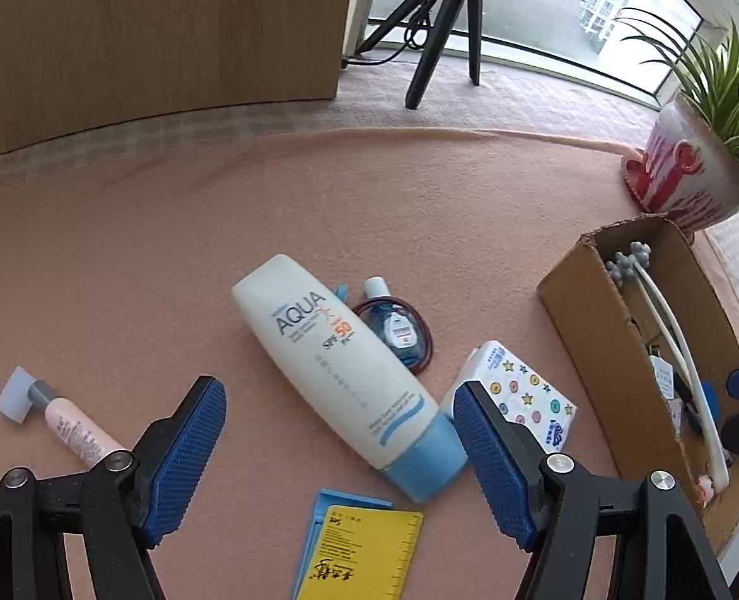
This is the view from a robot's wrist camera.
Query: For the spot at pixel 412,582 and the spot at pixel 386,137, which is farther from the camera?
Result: The spot at pixel 386,137 is deeper.
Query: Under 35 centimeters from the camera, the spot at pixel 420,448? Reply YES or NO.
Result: YES
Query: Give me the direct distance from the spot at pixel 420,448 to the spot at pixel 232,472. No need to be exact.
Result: It comes to 9 centimeters.
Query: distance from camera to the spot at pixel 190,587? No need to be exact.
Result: Roughly 13 centimeters from the viewpoint.
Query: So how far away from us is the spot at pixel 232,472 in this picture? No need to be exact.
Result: It's about 17 centimeters away.
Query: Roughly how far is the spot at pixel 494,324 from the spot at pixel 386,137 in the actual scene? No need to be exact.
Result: They're about 18 centimeters apart.
